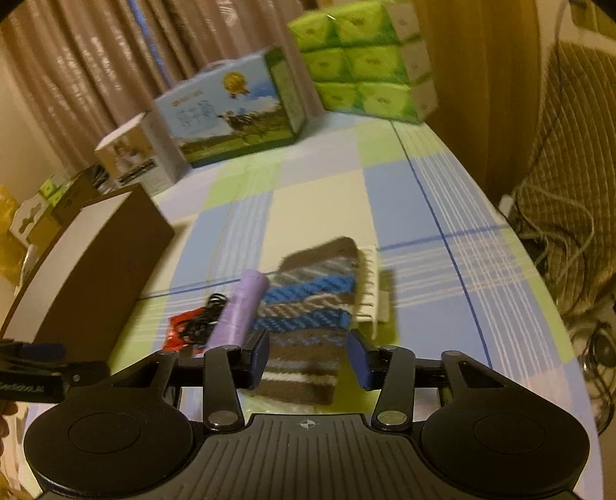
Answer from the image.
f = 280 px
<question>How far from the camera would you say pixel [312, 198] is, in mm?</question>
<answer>413 mm</answer>
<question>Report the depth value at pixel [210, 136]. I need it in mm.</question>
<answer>555 mm</answer>
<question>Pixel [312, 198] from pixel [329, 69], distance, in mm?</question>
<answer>330 mm</answer>
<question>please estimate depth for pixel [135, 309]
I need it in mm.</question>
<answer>380 mm</answer>
